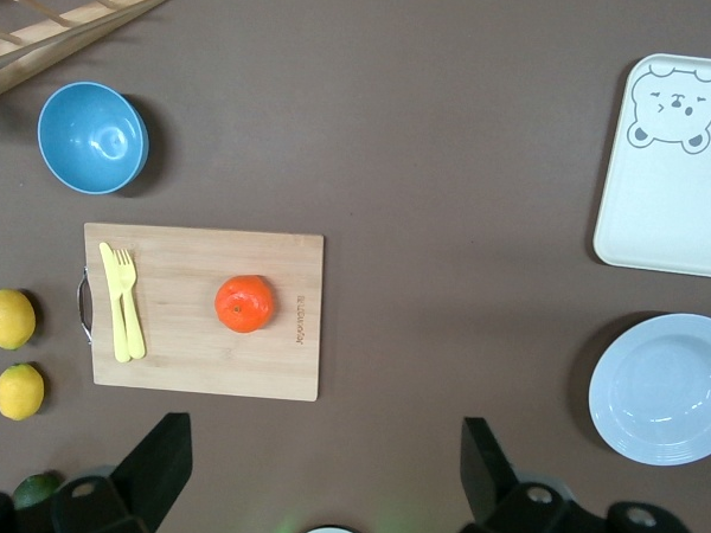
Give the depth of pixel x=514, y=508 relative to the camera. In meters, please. Somewhere near 0.10m.
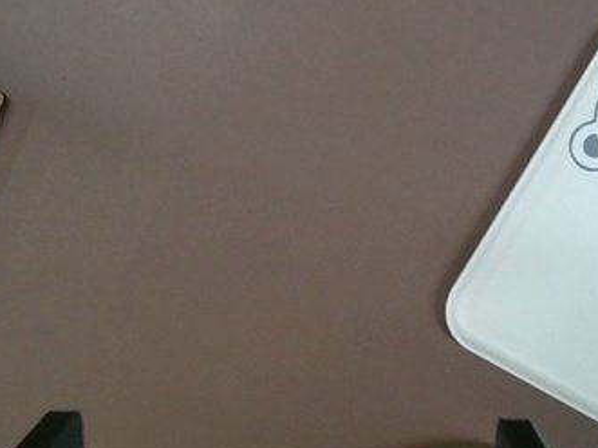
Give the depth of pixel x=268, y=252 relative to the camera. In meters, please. Somewhere near 0.53m.
